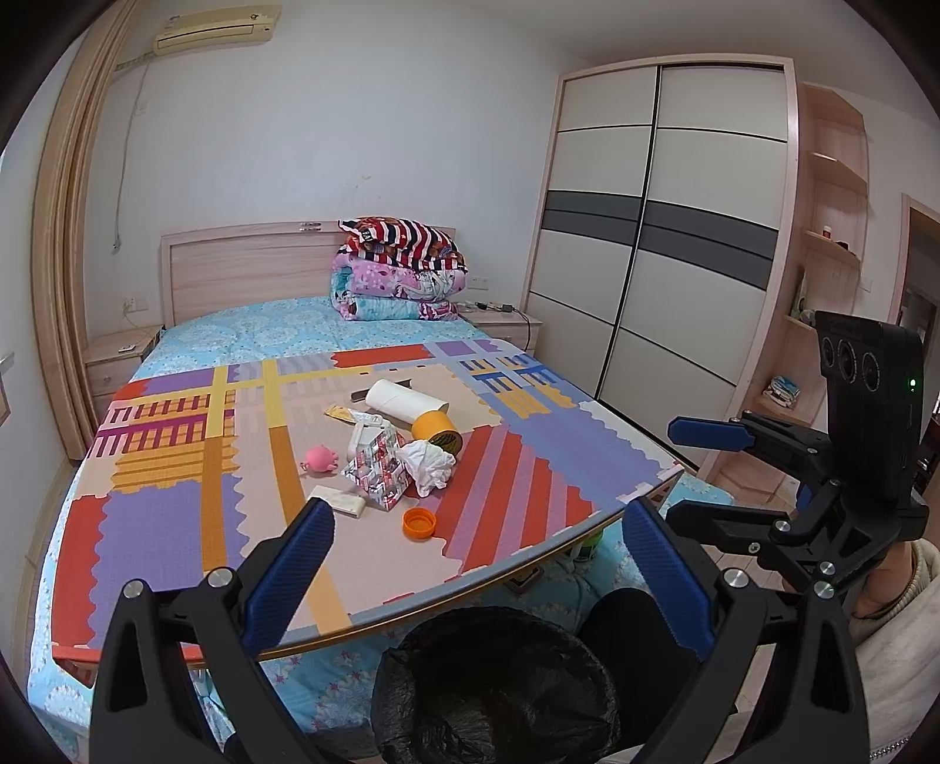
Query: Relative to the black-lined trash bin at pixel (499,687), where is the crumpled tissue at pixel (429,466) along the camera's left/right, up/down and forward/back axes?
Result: 3.0in left, 12.2in up and 0.3in back
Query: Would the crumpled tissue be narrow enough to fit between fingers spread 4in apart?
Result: yes
